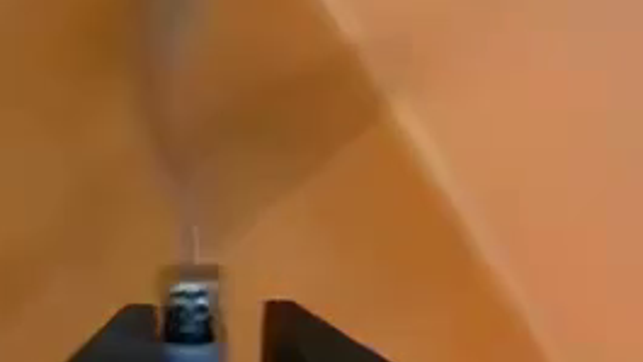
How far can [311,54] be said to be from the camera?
0.131 m

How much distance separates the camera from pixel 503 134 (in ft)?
0.478

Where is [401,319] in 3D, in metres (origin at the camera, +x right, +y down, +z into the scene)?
(0.013, 0.024, 0.141)

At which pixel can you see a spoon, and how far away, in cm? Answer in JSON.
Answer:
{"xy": [168, 76], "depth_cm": 12.2}

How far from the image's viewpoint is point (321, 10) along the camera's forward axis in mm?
131

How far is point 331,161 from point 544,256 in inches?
1.75

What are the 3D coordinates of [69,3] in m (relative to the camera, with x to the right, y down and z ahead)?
(-0.038, -0.027, 0.114)

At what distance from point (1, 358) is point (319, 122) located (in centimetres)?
6.4

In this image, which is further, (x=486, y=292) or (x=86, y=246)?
(x=486, y=292)

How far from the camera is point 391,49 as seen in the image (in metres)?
0.136

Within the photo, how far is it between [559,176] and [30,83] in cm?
9.3

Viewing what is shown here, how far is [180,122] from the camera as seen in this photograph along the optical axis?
0.406 ft

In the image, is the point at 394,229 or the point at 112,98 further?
the point at 394,229

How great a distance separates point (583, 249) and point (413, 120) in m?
0.041

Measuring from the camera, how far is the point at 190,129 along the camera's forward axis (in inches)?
4.91

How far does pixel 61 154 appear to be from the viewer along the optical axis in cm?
11.6

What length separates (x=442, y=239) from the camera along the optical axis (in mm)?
143
